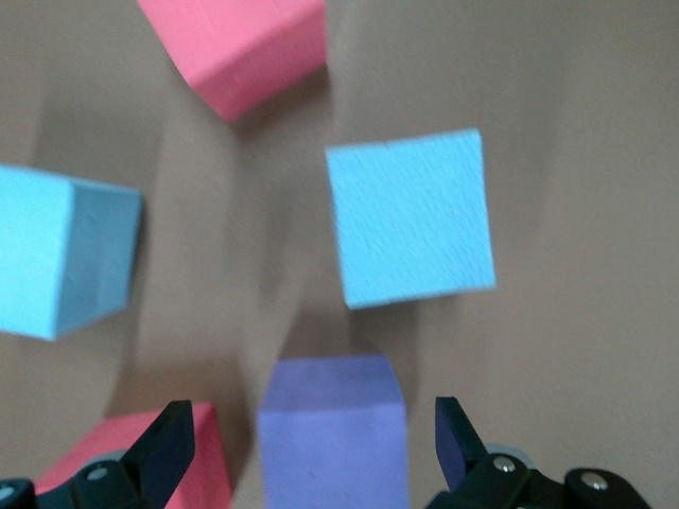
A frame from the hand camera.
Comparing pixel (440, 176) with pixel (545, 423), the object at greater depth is pixel (545, 423).
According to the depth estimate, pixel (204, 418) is 202 millimeters from the camera.
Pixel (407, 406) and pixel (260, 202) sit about 136 millimeters from each other.
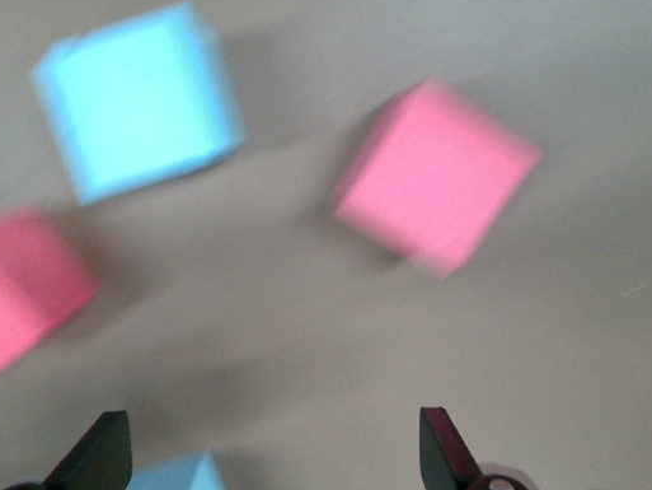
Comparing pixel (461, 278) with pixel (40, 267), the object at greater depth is pixel (461, 278).
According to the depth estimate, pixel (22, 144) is 256 millimeters from the camera.
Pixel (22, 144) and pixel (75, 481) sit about 208 millimeters from each other.
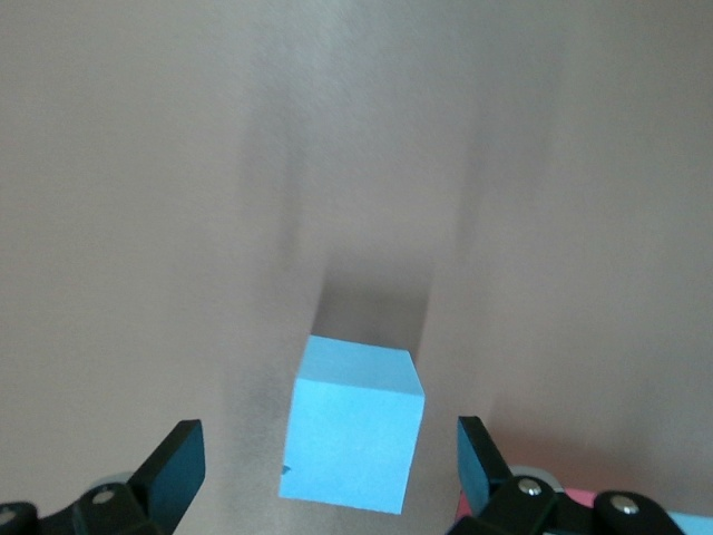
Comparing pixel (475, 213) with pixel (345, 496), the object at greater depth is pixel (475, 213).
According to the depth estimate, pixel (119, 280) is 242 millimeters from the camera.
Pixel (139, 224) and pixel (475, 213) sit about 185 millimeters from each other.
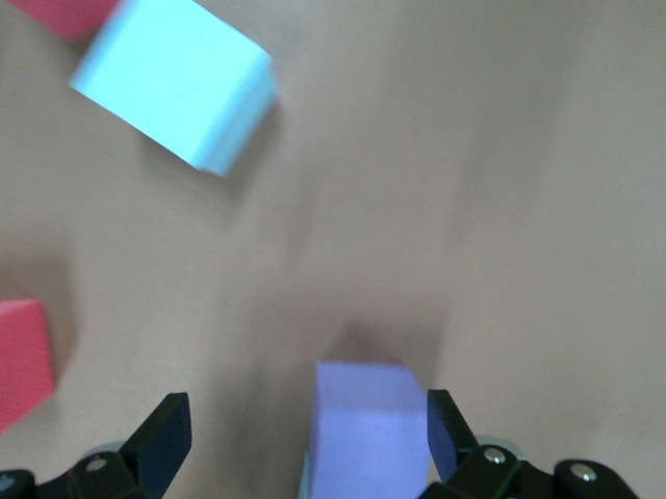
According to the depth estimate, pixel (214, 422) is 251 millimeters from the camera.
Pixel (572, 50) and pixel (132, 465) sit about 300 millimeters from each other.
